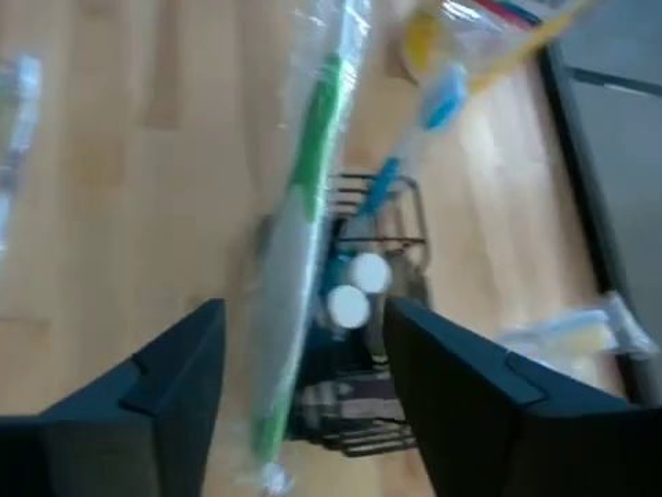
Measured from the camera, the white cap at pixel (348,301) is 24.0 cm away.
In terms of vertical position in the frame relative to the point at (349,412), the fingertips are further up.
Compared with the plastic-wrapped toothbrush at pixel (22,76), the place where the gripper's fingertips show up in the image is lower.
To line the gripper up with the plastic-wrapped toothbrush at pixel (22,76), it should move 18.7 cm to the left and 5.6 cm up.
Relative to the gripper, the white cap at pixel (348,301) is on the right.
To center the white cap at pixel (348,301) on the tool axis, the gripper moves 3.0 cm to the right and 5.7 cm down.
